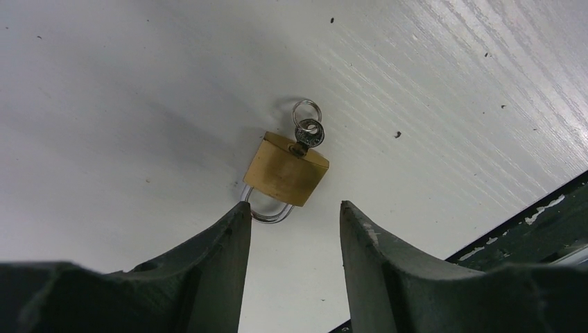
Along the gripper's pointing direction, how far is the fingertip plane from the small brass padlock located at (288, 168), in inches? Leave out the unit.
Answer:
0.6
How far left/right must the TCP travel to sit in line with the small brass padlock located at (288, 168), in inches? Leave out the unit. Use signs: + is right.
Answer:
-0.1
